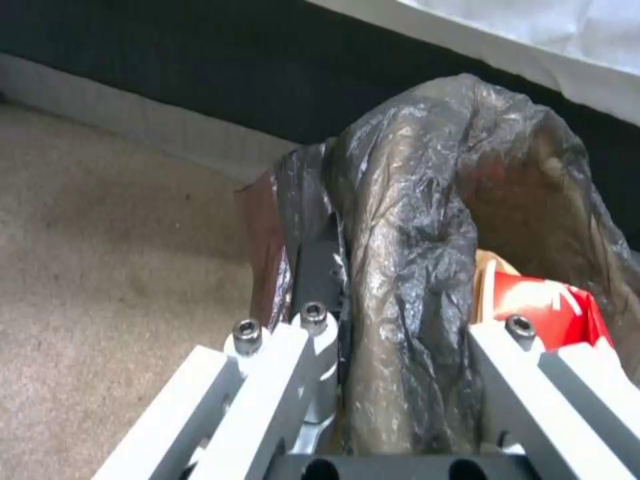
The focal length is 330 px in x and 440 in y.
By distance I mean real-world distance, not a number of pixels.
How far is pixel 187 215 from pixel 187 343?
0.15m

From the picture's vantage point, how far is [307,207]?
0.15 meters

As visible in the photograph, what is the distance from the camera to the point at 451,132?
12.9 cm

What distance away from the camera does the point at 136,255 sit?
1.516 feet

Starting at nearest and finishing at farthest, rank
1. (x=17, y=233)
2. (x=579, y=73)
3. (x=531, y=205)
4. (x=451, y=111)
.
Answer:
1. (x=451, y=111)
2. (x=531, y=205)
3. (x=579, y=73)
4. (x=17, y=233)

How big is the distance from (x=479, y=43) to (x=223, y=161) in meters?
0.40

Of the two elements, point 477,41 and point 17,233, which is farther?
point 17,233

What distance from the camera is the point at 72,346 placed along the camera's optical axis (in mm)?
397

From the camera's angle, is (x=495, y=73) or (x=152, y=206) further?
(x=152, y=206)

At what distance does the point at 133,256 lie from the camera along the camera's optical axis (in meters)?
0.46

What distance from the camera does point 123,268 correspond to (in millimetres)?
450

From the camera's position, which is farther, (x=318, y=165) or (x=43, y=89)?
(x=43, y=89)

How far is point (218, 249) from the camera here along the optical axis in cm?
50.1

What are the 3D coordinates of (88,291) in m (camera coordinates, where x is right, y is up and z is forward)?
(-0.304, -0.049, 0.426)

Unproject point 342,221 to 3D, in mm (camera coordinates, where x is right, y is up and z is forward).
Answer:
(10, 6, 136)

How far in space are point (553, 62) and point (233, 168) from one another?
1.402 feet

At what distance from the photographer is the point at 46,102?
506mm

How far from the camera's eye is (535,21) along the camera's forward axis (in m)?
0.20

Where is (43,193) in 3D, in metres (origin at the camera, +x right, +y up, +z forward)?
(-0.394, 0.052, 0.462)

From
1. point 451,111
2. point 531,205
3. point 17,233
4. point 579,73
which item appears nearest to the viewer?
point 451,111

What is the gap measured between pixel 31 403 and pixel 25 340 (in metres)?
0.06

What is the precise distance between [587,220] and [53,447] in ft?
1.66
